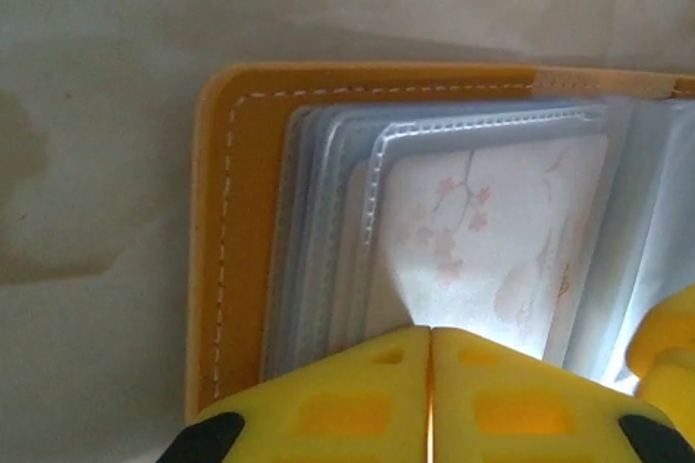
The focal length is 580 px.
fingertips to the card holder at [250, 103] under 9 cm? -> Yes
